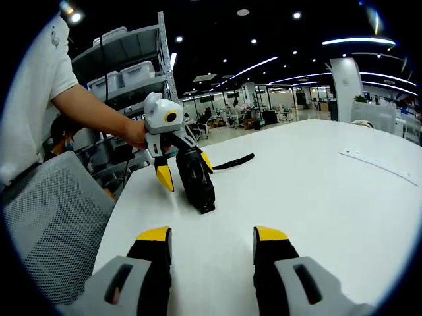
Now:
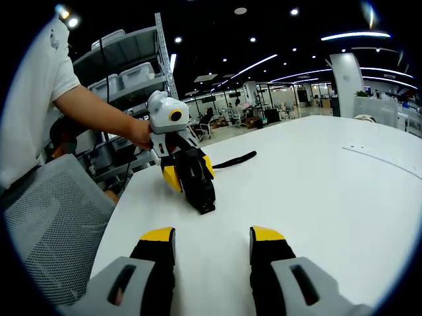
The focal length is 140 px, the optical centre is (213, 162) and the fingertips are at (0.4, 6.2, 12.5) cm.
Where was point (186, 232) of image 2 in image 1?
[186, 231]
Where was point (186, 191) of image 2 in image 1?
[187, 191]
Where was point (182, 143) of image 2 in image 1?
[179, 143]
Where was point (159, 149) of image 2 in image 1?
[153, 149]
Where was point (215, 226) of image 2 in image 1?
[215, 226]
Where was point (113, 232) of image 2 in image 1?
[113, 230]
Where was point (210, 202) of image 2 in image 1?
[210, 202]
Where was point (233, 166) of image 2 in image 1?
[232, 167]
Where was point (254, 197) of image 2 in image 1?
[252, 199]
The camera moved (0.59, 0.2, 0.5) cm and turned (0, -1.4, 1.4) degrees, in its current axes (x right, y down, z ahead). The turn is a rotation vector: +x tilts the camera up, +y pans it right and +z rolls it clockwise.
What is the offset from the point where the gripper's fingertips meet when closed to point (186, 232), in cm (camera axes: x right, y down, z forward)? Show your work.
Same point in image 1: (186, 231)
Lens distortion: small
With the camera's turn undone = (186, 231) rotated by (0, 1.4, -1.4) degrees = (191, 231)
Shift in x = 191 − 186 = 5 px, too small to triangulate
Depth ≈ 16.4 cm
Right of the camera ≈ -3.4 cm
Down from the camera ≈ 9.1 cm
From the fingertips = (right, down, depth) − fingertips = (-3.4, 9.1, 16.4) − (0.4, 6.2, 12.5) = (-3.8, 2.9, 3.9) cm
Between the fingers? no
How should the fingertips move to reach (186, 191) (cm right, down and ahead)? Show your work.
Same point in image 1: (187, 191)
Lens distortion: small
With the camera's turn undone = (187, 191) rotated by (0, 1.4, -1.4) degrees = (191, 191)
Shift in x = 191 − 186 = 5 px, too small to triangulate
Depth ≈ 21.0 cm
Right of the camera = (x − centre x) × depth ÷ focal length = (186 − 213) × 21.0 ÷ 140 = -4.0 cm
Down from the camera = (y − centre y) × depth ÷ focal length = (191 − 162) × 21.0 ÷ 140 = 4.3 cm
From the fingertips = (right, down, depth) − fingertips = (-4.0, 4.3, 21.0) − (0.4, 6.2, 12.5) = (-4.4, -1.9, 8.5) cm
Between the fingers? no
